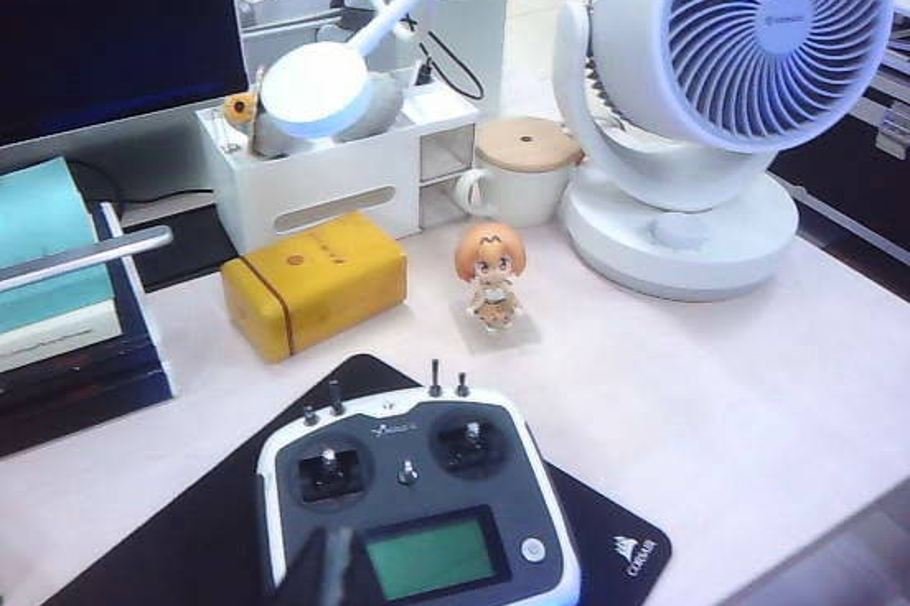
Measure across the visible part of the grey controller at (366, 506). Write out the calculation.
Physical size: about 17.3 cm
Edges: (260, 515), (554, 491)
Size in the image = sqrt((554 - 260)^2 + (515 - 491)^2) = 295 px
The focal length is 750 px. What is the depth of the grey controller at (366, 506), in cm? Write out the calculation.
Distance = focal length * physical size / size in the image = 750 * 17.3 / 295 = 44.0 cm
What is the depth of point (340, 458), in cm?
45.4
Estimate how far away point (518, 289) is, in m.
0.677
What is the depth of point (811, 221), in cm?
201.4
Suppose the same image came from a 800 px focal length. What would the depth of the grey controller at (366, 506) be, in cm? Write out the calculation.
Distance = focal length * physical size / size in the image = 800 * 17.3 / 295 = 46.9 cm
